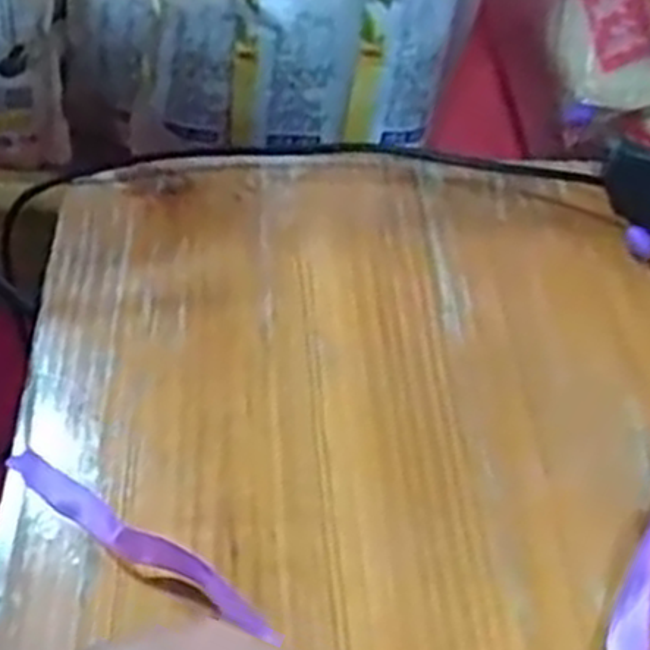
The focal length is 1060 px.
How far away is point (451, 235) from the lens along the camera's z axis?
0.42 m

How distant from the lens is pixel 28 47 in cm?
48.4

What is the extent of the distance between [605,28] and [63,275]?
28.6 cm

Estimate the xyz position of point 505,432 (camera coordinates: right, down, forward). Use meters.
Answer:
(0.056, 0.034, 0.332)

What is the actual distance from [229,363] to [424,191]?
0.14m

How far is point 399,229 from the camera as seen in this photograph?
1.352 feet

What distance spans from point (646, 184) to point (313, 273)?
0.14 metres

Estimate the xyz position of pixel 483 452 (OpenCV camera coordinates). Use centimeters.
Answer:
(4.8, 3.9, 32.2)

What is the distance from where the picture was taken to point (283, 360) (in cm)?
35.3

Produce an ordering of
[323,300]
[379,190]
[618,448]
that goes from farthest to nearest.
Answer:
[379,190] > [323,300] > [618,448]

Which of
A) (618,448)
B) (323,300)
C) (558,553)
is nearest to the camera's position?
(558,553)

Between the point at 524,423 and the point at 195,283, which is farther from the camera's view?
the point at 195,283

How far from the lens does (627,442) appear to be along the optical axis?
330 mm

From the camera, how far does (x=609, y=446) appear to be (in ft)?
1.07

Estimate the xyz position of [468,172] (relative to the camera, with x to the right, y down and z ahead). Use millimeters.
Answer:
(60, -63, 462)

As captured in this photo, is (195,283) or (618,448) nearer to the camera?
(618,448)

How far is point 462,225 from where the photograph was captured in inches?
16.94

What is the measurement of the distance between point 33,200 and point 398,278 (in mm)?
185

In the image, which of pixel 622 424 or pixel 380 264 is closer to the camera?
pixel 622 424

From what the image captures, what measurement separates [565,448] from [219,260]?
5.76 inches

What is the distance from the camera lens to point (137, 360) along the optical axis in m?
0.35

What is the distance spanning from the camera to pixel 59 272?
393 millimetres

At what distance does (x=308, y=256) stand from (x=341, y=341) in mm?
47
